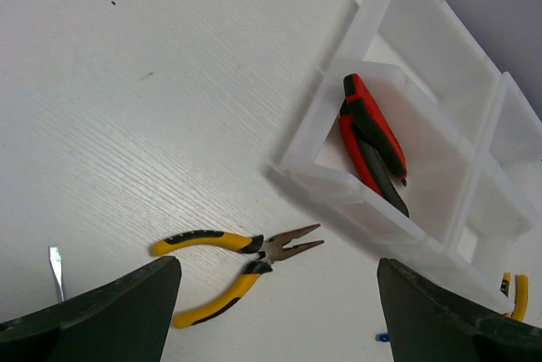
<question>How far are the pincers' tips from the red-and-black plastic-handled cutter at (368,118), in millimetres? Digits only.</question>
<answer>231</answer>
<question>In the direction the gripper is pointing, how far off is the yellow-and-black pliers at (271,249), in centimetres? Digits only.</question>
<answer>11.6</answer>
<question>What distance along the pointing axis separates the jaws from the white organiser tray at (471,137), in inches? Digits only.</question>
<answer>9.7</answer>
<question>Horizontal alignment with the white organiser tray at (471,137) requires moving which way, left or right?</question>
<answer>right</answer>
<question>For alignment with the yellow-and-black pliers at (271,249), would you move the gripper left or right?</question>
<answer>left</answer>
